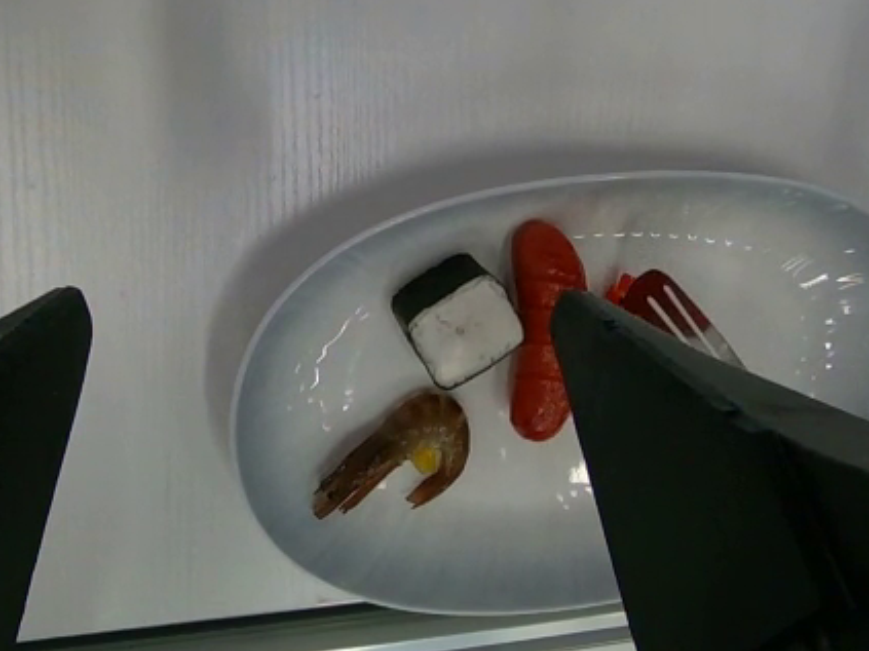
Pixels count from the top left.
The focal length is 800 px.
1. How far forward until the jaws are level with the shrimp at pixel x=426, y=432? Report lengths in metres. Digits only.
0.064
2. left or right of the jaws: the red sausage at pixel x=545, y=261
right
3. How far sideways must you move the gripper to be aligned with the white oval plate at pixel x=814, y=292? Report lengths in metres. Digits only. Use signs: + is left.
-0.222
4. How far is the red sausage at pixel x=545, y=261 in front of your fingers, counting only the direction they point? Report lengths in metres. Digits only.
0.111
